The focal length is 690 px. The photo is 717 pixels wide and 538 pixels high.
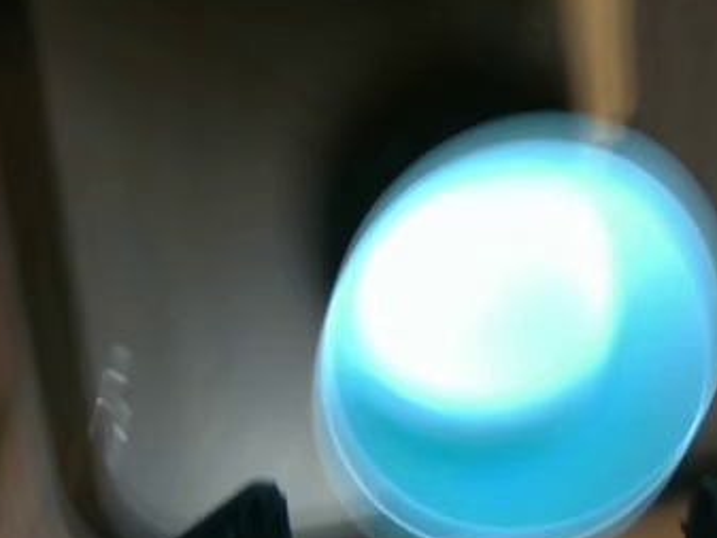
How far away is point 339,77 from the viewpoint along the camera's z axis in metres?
0.214

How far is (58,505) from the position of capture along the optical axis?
221 mm

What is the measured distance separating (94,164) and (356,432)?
4.15 inches

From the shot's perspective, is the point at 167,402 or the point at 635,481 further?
the point at 167,402

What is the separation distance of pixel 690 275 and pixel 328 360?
11.1cm

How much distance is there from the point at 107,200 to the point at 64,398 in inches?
2.31

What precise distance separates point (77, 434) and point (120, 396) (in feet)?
0.051

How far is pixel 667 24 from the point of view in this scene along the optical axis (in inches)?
8.78

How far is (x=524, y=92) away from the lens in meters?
0.221

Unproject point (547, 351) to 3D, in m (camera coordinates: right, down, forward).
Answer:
(0.065, 0.029, 0.231)

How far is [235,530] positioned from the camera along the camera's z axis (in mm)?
80

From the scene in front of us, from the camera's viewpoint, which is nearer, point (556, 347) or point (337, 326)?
point (337, 326)

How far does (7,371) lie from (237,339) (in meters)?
0.062

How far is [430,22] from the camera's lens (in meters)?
0.214

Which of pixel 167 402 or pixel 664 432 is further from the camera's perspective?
pixel 167 402

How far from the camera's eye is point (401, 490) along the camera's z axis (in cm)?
19.9

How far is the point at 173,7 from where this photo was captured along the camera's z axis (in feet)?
0.674

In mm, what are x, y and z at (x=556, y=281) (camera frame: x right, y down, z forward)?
(66, 4, 224)

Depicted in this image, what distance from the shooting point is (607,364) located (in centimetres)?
22.5

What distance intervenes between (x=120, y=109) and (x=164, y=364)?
0.075 meters

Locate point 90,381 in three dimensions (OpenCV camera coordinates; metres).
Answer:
(-0.077, 0.033, 0.219)
